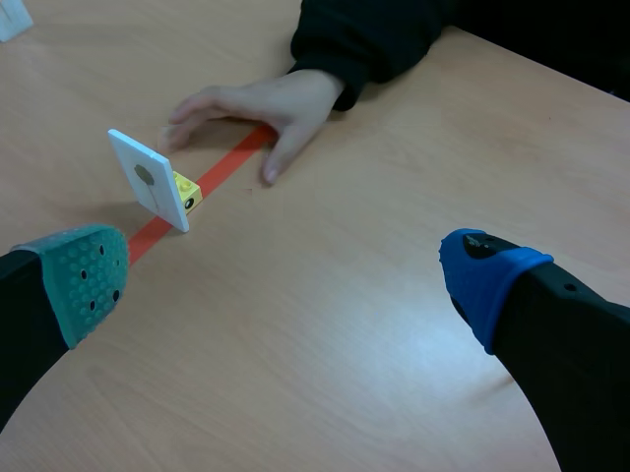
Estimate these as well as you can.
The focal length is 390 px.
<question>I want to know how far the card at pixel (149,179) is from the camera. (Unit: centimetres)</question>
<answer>approximately 30.4 centimetres</answer>
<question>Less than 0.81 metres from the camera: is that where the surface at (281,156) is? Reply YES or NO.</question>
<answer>YES</answer>
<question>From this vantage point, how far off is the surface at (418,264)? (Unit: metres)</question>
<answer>approximately 0.353 metres</answer>
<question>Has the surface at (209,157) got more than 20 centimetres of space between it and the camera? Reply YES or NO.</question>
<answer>YES</answer>
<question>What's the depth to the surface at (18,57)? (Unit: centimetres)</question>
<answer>approximately 43.8 centimetres</answer>
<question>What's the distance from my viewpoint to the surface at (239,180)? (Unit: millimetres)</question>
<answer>approximately 382 millimetres</answer>
